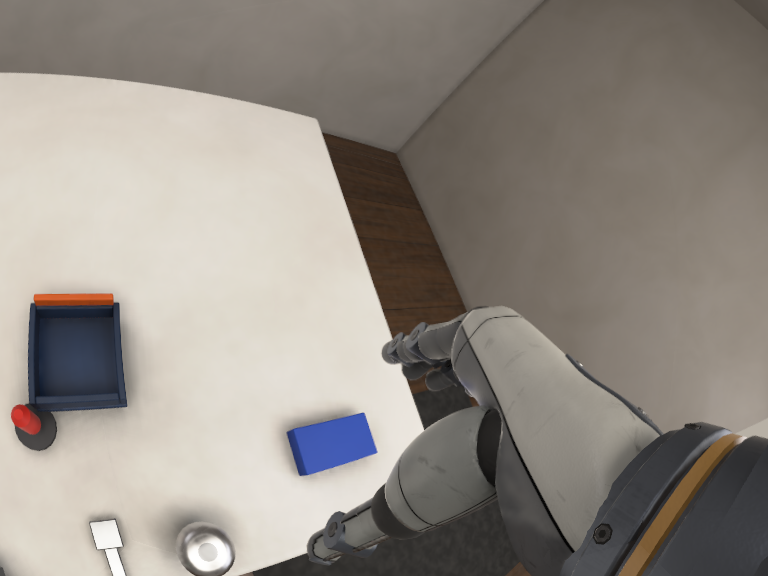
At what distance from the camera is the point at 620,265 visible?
1.48 metres

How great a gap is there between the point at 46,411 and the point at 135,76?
1831mm

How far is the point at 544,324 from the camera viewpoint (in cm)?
178.3

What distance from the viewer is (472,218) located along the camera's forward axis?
6.990 feet

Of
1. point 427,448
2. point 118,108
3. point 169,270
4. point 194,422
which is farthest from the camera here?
point 118,108

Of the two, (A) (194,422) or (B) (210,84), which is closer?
(A) (194,422)

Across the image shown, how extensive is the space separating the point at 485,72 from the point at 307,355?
2196 millimetres

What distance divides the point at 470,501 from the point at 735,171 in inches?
71.33

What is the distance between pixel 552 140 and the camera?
1711 mm

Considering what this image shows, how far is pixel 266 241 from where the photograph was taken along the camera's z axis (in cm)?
56.7

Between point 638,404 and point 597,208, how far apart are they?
943 mm

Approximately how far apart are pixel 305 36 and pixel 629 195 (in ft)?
5.73

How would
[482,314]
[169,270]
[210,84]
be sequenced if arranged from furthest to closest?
[210,84] > [169,270] > [482,314]

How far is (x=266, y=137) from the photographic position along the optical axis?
688 millimetres

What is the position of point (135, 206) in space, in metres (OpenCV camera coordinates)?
(-0.361, -0.118, 0.449)

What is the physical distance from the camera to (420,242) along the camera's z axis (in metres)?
2.23

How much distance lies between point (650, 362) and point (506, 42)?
1.96 metres

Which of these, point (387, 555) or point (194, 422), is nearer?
point (194, 422)

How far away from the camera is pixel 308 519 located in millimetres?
391

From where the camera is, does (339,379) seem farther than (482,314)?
Yes

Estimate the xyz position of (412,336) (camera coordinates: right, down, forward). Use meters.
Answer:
(0.014, 0.024, 0.183)

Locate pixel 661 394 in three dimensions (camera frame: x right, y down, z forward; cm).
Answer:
(124.0, 47.6, 129.8)

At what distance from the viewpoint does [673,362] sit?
4.155 feet
